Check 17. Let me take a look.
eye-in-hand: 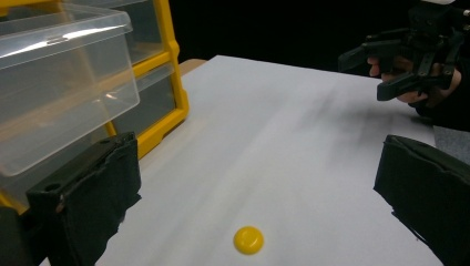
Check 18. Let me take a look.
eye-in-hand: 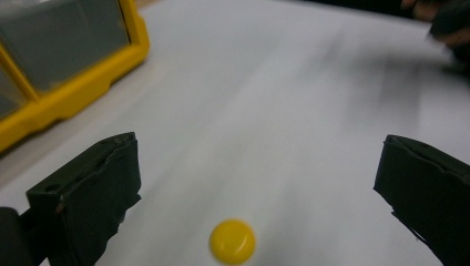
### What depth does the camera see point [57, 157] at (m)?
roughly 0.20m

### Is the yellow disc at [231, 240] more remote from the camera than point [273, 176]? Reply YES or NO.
NO

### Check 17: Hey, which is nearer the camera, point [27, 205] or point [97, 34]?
point [97, 34]

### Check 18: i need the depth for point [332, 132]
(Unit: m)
roughly 0.23m

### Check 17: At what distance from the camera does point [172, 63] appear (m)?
roughly 0.35m

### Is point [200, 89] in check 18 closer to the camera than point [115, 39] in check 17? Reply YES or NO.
NO

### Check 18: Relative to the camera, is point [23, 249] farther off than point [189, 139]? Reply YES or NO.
NO

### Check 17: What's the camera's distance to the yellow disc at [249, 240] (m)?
roughly 0.23m

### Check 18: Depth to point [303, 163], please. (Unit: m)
roughly 0.20m

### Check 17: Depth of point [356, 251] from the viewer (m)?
roughly 0.22m

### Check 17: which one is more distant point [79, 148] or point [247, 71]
point [247, 71]

